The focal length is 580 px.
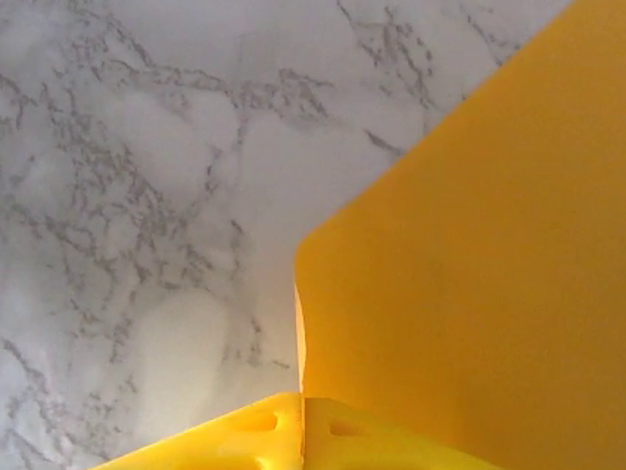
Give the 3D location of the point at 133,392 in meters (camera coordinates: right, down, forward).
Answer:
(-0.036, 0.032, 0.118)

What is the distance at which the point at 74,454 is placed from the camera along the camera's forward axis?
4.55 inches

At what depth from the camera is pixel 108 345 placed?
122 millimetres

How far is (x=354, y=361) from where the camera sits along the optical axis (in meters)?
0.113

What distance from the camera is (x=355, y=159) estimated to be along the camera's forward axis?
131mm

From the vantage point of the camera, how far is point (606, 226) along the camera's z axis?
0.118 meters

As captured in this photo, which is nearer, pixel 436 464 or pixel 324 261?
pixel 436 464

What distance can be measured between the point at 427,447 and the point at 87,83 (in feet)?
0.398

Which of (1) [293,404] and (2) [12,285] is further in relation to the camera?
(2) [12,285]

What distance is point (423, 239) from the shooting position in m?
0.121

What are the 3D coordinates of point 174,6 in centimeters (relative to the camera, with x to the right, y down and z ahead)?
(-3.7, -6.1, 15.2)

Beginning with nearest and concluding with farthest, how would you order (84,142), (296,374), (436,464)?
(436,464), (296,374), (84,142)

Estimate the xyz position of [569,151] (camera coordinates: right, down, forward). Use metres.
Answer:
(0.055, -0.018, 0.124)

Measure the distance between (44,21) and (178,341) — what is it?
0.099 m

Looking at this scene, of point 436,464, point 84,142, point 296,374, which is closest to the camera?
point 436,464

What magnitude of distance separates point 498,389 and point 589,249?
0.111 ft

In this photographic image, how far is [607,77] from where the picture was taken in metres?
0.130

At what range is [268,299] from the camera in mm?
122

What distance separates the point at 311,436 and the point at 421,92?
0.288 feet

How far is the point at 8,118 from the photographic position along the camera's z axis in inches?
5.70

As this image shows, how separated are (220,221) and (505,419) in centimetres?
7.0

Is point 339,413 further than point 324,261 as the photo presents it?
No

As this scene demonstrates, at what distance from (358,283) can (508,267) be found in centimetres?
3.0
